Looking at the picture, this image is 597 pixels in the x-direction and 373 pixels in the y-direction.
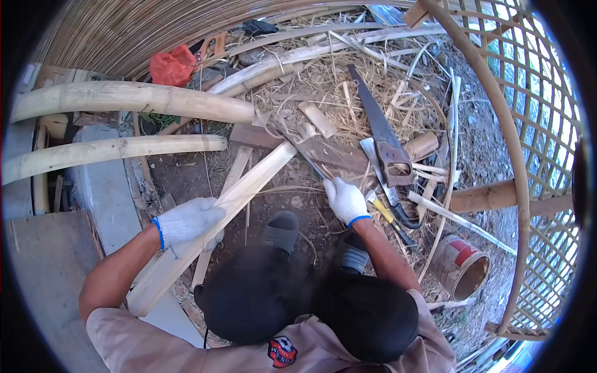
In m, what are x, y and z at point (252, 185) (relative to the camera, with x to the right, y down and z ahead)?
(-0.095, 0.004, 0.416)

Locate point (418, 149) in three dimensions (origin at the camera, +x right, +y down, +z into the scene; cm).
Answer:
(37.0, -10.2, 48.4)

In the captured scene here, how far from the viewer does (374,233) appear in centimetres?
40.7

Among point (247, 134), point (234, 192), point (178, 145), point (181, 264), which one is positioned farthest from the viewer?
point (247, 134)

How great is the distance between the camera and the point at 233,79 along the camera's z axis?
549 millimetres

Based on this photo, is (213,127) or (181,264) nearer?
(181,264)

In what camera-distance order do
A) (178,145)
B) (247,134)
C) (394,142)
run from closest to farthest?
(178,145)
(394,142)
(247,134)

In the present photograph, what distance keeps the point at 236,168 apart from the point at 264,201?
0.137 m

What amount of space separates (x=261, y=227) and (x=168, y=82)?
0.616m

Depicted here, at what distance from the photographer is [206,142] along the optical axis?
0.518 metres

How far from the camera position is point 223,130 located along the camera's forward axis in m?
0.588

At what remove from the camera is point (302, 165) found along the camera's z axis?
58.1 centimetres

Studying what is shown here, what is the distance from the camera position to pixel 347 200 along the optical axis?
465 millimetres

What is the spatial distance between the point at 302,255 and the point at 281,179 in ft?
0.830

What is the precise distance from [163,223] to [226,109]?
1.309 ft

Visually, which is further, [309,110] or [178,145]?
[309,110]

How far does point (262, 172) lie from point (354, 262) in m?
0.372

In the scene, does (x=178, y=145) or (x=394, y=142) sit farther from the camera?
(x=394, y=142)

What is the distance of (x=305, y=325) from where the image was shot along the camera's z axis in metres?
0.252

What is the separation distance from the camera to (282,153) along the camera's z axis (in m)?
0.495

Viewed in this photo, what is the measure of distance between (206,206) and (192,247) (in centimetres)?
8.1

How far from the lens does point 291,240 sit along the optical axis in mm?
574

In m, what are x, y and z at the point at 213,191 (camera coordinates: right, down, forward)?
(-0.270, 0.027, 0.585)
